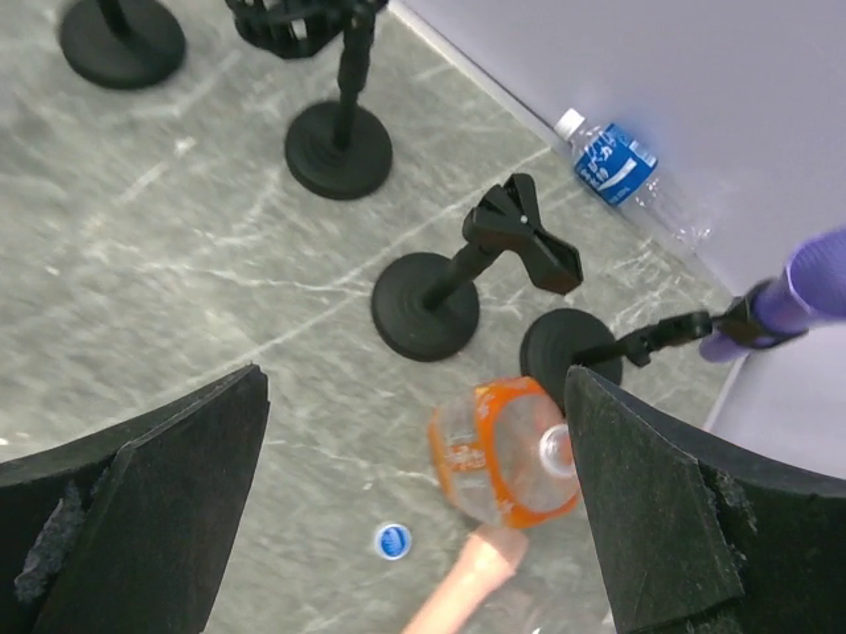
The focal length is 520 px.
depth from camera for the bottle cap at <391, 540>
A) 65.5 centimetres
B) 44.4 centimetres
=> B)
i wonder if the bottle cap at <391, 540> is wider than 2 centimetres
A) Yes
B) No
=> A)
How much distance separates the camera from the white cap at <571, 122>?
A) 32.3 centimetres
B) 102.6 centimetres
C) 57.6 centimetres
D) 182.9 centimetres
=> C)
